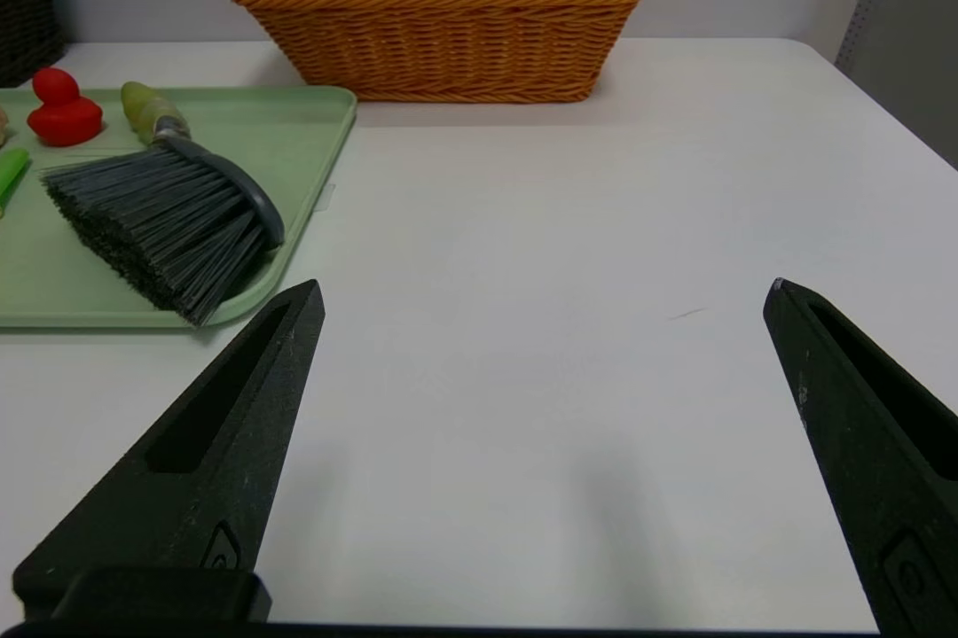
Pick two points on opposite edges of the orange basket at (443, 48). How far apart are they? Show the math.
True span ≈ 24.0 cm
Edge pixels: (283, 51), (609, 51)
Apparent span = 609 − 283 = 326 px
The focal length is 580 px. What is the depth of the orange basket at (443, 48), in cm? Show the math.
Distance from the camera = focal length × true span / apparent span = 580 × 24.0 / 326 = 42.7 cm
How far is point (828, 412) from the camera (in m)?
0.094
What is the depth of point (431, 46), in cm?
41.5
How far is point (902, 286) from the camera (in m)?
0.284
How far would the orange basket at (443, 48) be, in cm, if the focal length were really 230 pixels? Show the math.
Distance from the camera = focal length × true span / apparent span = 230 × 24.0 / 326 = 16.9 cm
